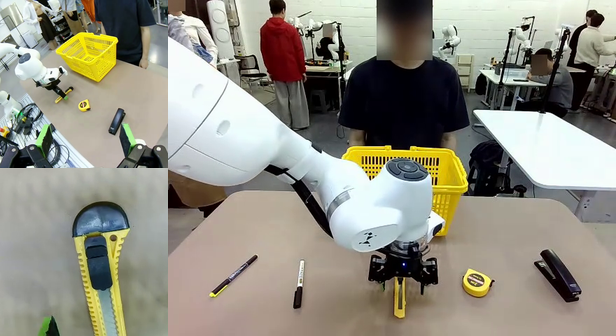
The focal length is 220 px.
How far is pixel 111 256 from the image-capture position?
136 mm

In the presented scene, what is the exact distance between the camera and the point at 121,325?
0.149 m

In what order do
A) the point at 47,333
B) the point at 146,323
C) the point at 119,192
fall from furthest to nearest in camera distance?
the point at 146,323, the point at 119,192, the point at 47,333

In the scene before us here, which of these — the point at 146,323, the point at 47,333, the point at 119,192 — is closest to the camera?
the point at 47,333

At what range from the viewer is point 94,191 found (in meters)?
0.138

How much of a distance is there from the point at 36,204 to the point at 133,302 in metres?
0.099

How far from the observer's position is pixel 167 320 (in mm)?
156

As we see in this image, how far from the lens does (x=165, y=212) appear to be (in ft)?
0.448

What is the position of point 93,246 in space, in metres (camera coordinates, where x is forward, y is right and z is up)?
(0.131, 0.006, 0.003)

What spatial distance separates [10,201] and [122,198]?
0.258ft

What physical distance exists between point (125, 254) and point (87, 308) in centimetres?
5.0

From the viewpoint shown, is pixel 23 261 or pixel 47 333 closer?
pixel 47 333

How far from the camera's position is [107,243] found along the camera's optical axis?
0.436 ft

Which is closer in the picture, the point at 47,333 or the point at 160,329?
the point at 47,333

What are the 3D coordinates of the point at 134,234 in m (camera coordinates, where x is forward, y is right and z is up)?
(0.142, 0.034, 0.012)

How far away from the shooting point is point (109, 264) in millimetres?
136

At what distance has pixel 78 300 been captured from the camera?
0.159 meters

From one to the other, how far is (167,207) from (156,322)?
0.089 m

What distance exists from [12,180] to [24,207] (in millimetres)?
22

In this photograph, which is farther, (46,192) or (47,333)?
(46,192)

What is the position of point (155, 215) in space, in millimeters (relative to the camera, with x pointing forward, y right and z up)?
(138, 48, 25)

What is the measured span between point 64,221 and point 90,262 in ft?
0.115

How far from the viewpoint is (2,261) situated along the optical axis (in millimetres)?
158
